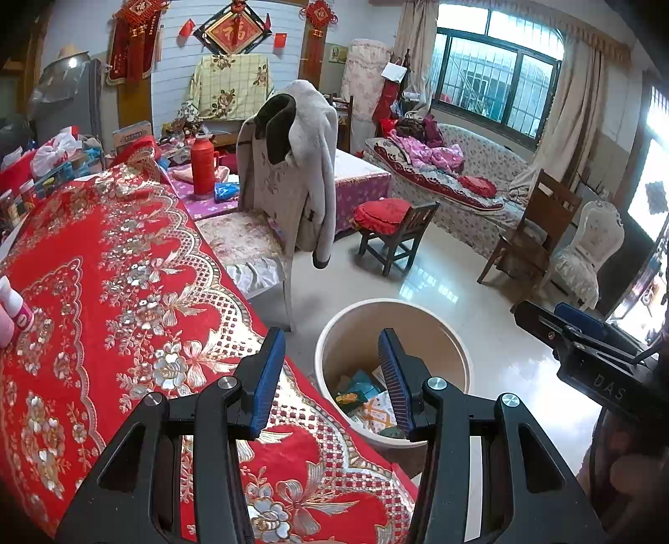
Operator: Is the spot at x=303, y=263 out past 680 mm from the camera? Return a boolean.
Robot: true
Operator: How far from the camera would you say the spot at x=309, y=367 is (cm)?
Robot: The depth is 109.5 cm.
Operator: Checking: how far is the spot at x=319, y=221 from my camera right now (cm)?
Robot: About 80.4 cm from the camera.
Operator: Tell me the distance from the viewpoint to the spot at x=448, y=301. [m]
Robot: The camera is 1.519 m from the spot at x=448, y=301.
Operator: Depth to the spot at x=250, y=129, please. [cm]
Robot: 88.5 cm.
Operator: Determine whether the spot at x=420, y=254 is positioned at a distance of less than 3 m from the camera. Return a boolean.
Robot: true
